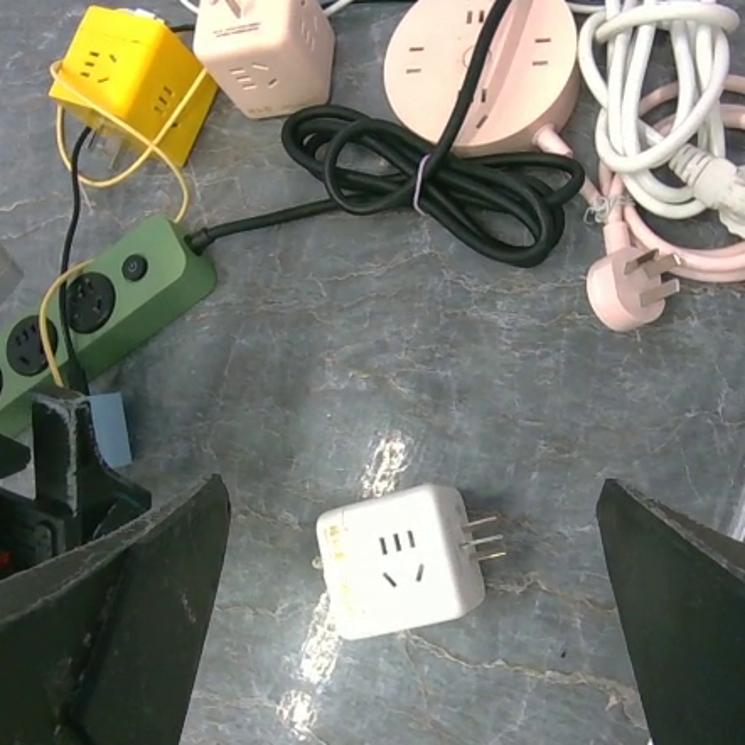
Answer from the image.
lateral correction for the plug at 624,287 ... right
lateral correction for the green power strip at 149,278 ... left
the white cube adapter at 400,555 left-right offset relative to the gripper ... left 0.7 centimeters
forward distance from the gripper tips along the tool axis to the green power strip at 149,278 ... 21.5 centimeters
